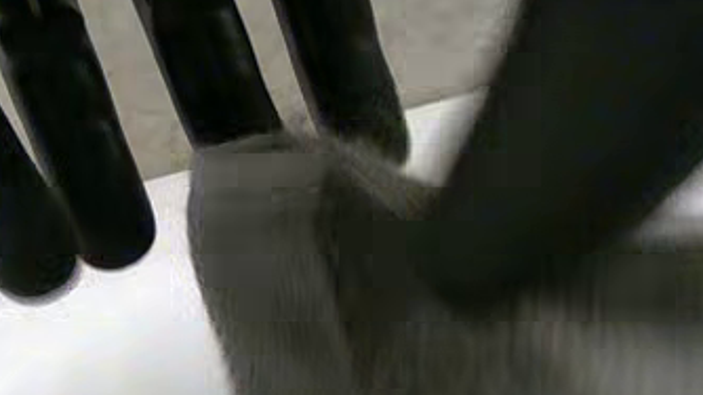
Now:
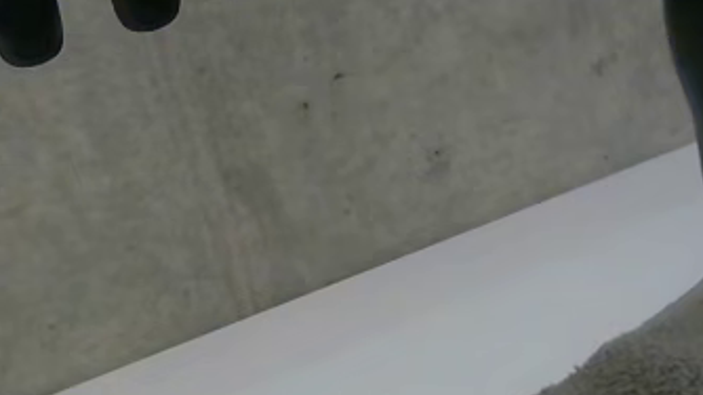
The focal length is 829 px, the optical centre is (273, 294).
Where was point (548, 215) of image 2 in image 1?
out of view
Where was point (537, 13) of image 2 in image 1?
out of view
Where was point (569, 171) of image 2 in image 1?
out of view
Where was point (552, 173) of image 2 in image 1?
out of view
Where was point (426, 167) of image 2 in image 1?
out of view
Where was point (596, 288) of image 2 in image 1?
out of view
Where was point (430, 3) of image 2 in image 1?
out of view
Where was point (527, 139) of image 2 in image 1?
out of view
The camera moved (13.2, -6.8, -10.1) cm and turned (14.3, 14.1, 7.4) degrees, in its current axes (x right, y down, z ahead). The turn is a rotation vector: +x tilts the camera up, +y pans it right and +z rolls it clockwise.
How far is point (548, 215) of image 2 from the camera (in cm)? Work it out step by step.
In image 1: out of view, so can't triangulate
Depth ≈ 72.6 cm
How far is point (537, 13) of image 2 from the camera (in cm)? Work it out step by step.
In image 1: out of view, so can't triangulate
Depth ≈ 76.2 cm
